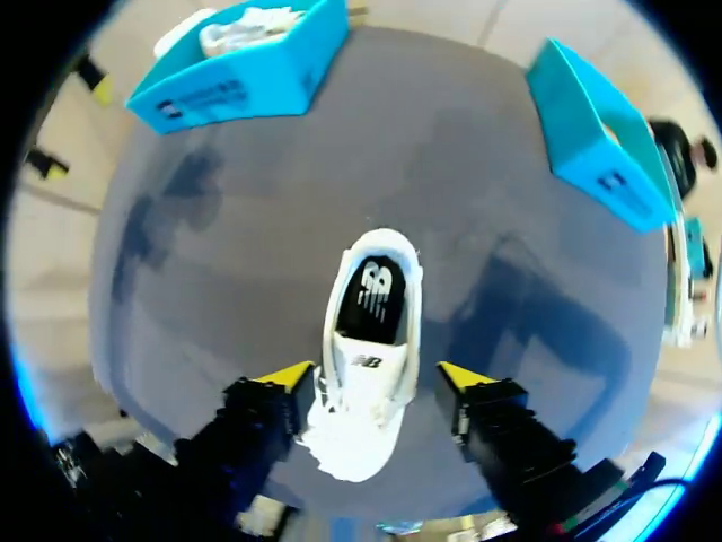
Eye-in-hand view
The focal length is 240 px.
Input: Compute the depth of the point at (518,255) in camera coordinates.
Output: ~28.2 cm
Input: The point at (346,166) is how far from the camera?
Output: ~28.1 cm
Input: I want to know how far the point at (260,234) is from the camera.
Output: ~27.3 cm
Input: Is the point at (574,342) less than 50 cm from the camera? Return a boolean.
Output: true
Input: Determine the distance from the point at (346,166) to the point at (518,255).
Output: ~25.8 cm
